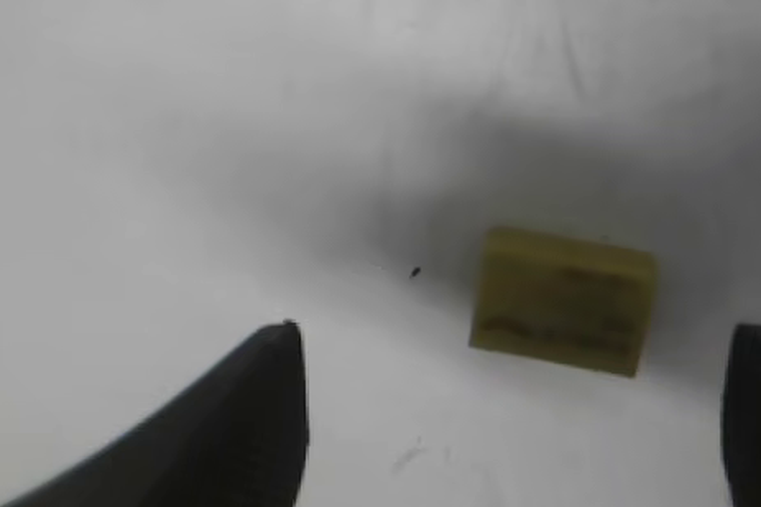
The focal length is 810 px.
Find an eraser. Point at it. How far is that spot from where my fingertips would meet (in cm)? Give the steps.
Where the fingertips would meet: at (511, 406), depth ≈ 12.0 cm
Eraser: at (562, 300), depth ≈ 14.5 cm
Ahead = object depth - fingertip depth = 14.5 - 12.0 = 2.5 cm
Right of the fingertips ≈ 1.0 cm
Down from the fingertips ≈ -1.2 cm
Straight-line distance = sqrt(ahead^2 + right^2 + down^2) = sqrt(2.5^2 + 1.0^2 + (-1.2)^2) = 2.9 cm
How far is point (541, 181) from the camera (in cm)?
15.3
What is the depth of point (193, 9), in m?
0.152
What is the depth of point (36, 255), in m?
0.169
